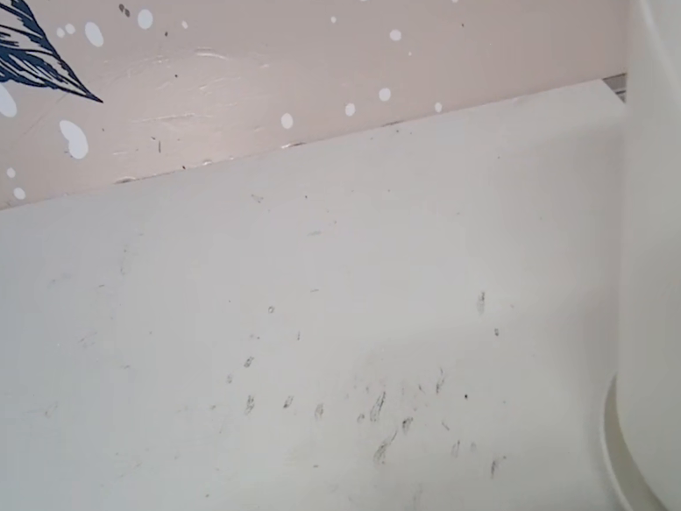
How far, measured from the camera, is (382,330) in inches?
11.14

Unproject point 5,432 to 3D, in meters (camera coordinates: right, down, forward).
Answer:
(-0.155, 0.078, 0.280)

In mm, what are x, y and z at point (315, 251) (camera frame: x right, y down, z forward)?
(-13, -1, 343)

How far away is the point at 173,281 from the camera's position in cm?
34.4

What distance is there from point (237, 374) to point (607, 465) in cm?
16.5

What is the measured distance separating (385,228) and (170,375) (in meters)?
0.141

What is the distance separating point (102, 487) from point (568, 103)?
0.373 meters

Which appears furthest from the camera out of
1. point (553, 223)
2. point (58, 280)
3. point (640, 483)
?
point (58, 280)

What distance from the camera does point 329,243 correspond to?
13.63 inches

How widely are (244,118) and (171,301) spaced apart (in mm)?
195

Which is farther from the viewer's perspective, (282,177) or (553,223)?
(282,177)

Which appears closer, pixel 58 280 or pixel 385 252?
pixel 385 252

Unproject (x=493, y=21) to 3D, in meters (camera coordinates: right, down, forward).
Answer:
(0.119, -0.165, 0.456)

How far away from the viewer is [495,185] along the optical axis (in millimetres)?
361

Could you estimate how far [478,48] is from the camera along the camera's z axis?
0.466 m

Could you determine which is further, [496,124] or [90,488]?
[496,124]

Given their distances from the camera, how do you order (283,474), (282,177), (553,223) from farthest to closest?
1. (282,177)
2. (553,223)
3. (283,474)

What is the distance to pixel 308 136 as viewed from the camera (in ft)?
1.608

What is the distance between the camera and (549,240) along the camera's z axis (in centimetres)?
31.0

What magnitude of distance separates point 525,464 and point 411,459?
4.4 cm

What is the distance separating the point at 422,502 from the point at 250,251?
0.614 ft

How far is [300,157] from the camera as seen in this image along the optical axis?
436mm

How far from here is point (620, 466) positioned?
0.207 meters
